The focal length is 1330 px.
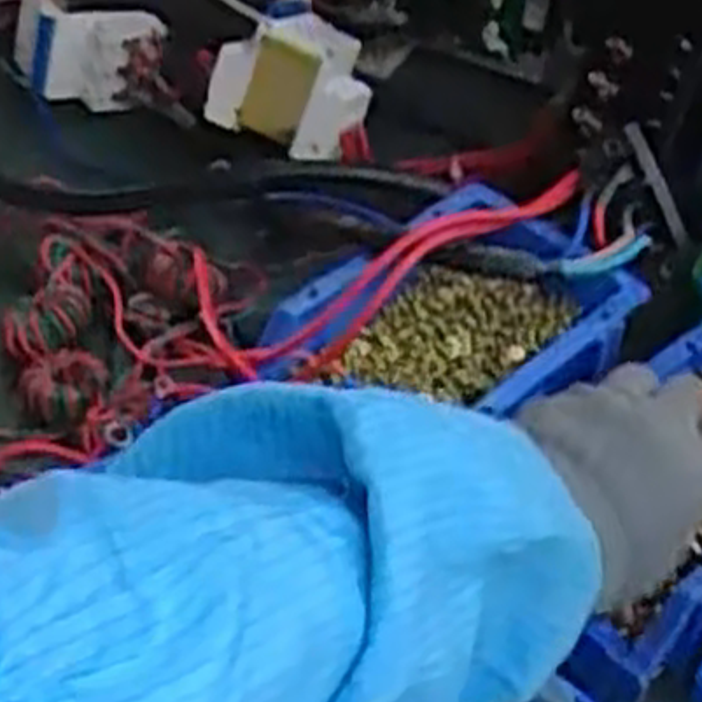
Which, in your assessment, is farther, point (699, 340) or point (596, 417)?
point (699, 340)

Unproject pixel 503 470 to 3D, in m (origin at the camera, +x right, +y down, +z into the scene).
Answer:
(0.049, 0.038, 0.423)

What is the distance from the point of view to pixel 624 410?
522mm

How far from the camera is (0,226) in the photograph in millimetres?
761

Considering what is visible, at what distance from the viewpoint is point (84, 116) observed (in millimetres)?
890

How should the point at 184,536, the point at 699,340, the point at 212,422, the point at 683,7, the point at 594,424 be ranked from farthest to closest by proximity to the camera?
the point at 683,7 > the point at 699,340 > the point at 594,424 > the point at 212,422 > the point at 184,536

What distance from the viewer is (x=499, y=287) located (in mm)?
684

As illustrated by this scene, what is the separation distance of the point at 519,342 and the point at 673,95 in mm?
160

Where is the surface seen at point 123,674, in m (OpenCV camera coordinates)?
(-0.052, 0.074, 0.303)

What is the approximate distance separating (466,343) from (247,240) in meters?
0.17

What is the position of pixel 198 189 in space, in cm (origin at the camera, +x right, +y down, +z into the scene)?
(-8.3, -8.8, 74.0)

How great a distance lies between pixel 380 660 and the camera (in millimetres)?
379

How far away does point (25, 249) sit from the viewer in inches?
29.99

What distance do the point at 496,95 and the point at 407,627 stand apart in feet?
1.98

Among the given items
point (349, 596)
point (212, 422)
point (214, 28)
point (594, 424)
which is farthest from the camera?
point (214, 28)

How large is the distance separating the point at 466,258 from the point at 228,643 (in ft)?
1.17

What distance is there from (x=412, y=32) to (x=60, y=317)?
364mm

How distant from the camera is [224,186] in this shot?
2.396ft

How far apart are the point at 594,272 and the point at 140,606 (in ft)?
1.26

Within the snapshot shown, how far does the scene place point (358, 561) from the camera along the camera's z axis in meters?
0.39

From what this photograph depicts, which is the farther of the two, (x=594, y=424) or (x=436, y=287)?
(x=436, y=287)

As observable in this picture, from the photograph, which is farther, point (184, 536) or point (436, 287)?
point (436, 287)

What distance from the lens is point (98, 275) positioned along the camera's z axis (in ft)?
2.33
